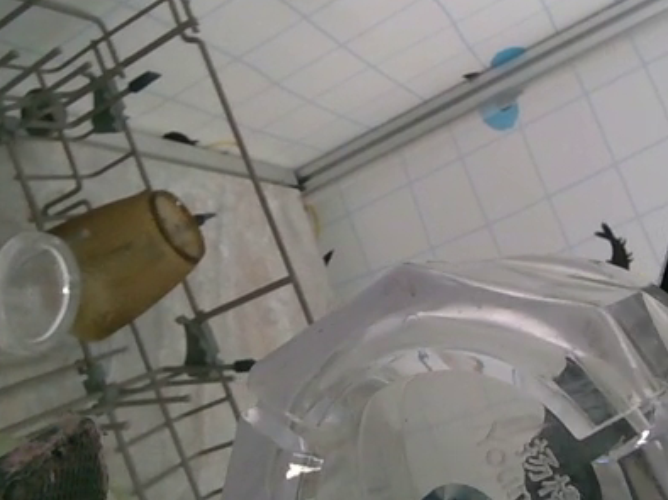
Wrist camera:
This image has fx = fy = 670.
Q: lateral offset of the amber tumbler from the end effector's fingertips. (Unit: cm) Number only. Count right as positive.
-15.6
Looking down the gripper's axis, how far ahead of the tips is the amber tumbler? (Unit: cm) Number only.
25.1
